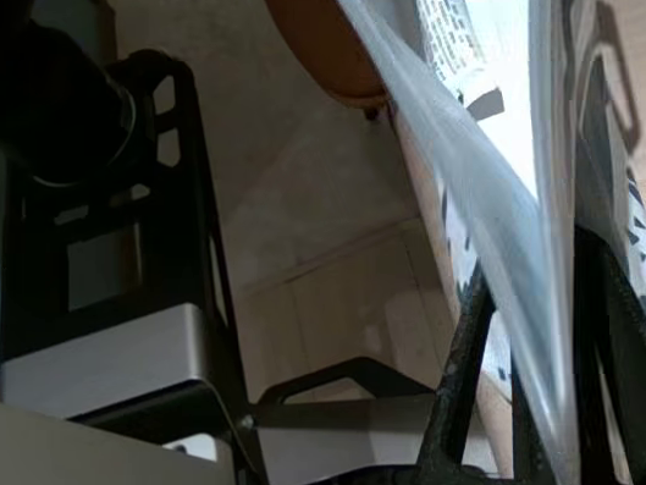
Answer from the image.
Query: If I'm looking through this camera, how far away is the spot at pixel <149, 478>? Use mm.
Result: Approximately 406 mm.
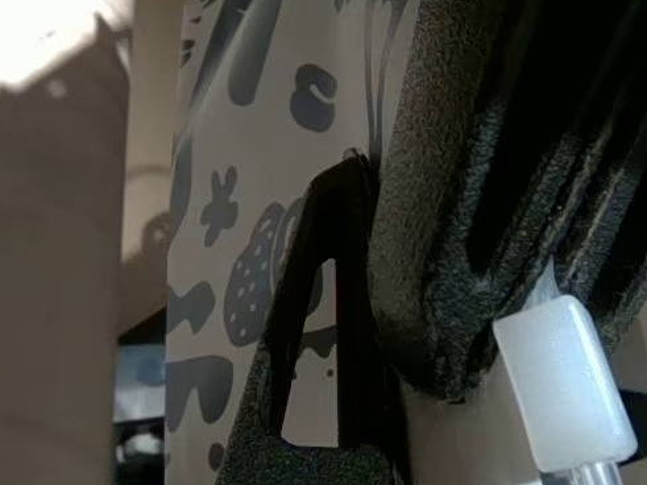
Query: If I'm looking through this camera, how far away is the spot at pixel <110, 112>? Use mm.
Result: Approximately 320 mm.
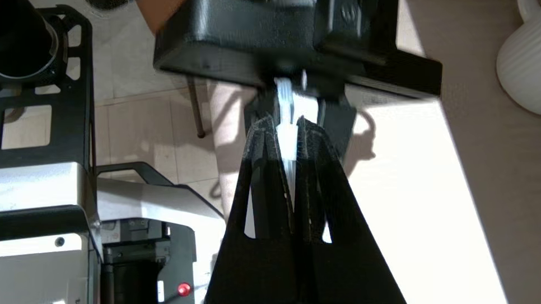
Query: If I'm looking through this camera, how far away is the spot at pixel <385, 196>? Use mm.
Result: Approximately 316 mm.
